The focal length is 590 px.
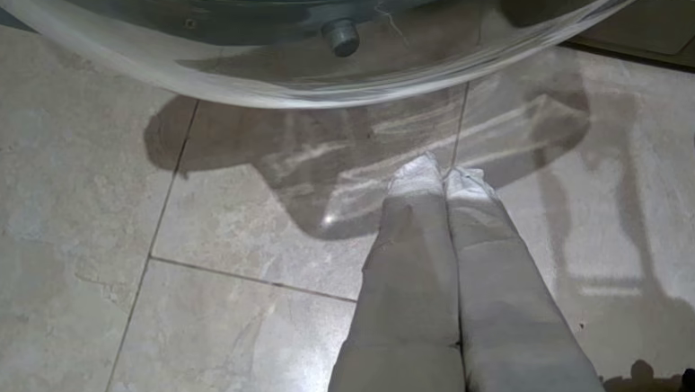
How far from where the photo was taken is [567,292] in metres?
0.689

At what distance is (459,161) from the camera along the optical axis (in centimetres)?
74.6

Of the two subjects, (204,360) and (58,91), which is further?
(58,91)

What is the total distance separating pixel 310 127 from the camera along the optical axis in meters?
0.763

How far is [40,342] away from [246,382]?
0.249 meters

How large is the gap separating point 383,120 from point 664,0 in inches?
13.94

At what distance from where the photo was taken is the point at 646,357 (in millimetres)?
662

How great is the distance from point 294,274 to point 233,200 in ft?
0.397

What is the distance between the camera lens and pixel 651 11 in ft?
2.158

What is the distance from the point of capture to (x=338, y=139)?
0.756 metres

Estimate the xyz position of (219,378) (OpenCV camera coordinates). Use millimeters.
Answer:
(-149, 212, 684)

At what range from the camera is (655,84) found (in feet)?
2.475

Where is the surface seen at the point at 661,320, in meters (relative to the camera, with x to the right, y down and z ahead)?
(0.378, 0.150, 0.673)

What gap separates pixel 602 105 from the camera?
2.464 feet

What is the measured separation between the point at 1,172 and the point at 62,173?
3.07 inches

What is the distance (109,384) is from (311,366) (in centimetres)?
23.4

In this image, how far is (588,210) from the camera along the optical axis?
714 mm

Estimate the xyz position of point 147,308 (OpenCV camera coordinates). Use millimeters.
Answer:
(-238, 135, 709)

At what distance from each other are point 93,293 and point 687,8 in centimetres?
76.7

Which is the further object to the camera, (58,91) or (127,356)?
(58,91)
